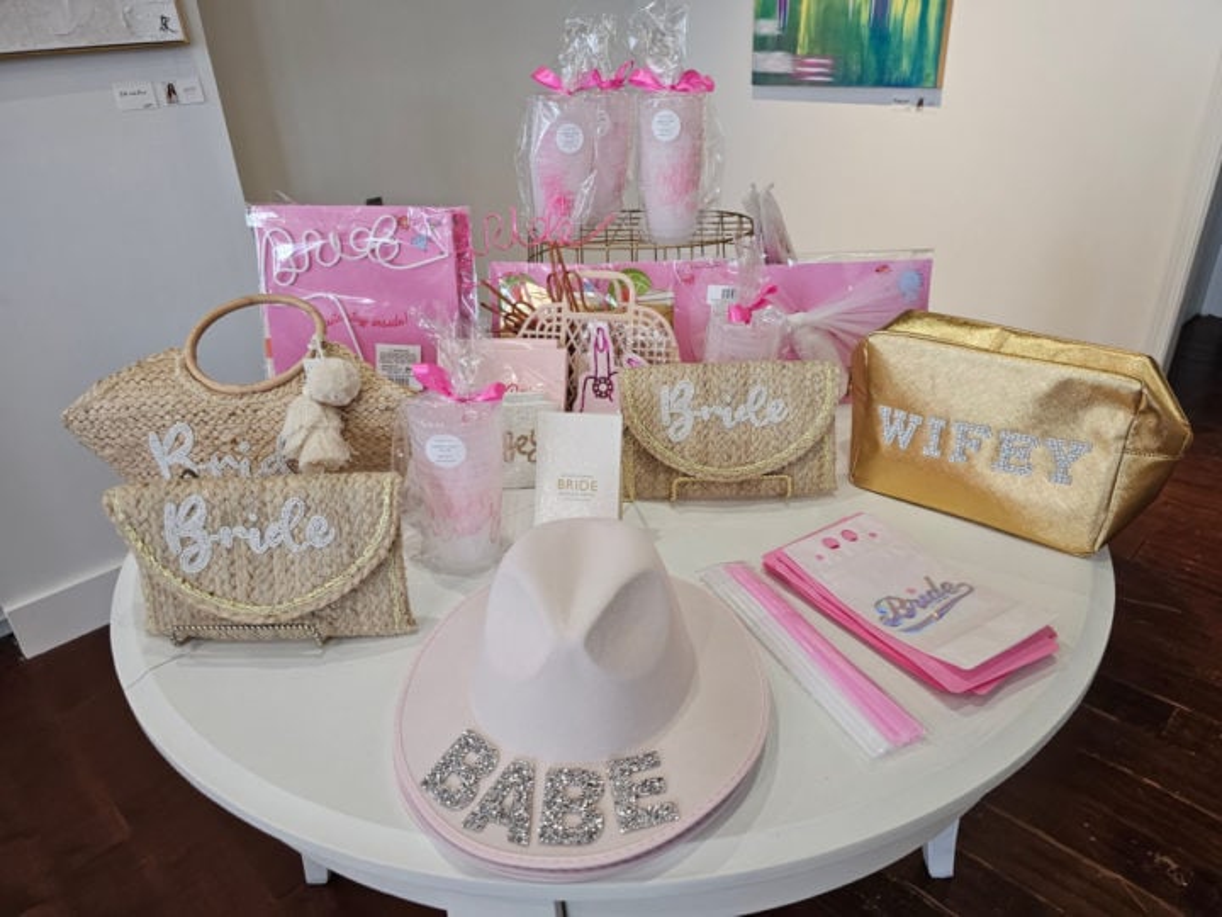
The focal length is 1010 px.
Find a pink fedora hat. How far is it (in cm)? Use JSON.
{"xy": [579, 708], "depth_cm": 78.1}
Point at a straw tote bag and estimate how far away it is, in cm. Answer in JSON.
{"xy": [219, 415], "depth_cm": 104.1}
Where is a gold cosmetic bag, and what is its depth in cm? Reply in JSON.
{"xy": [1012, 428], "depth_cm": 103.8}
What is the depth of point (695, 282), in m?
1.244
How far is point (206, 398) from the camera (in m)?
1.039
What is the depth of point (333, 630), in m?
0.948
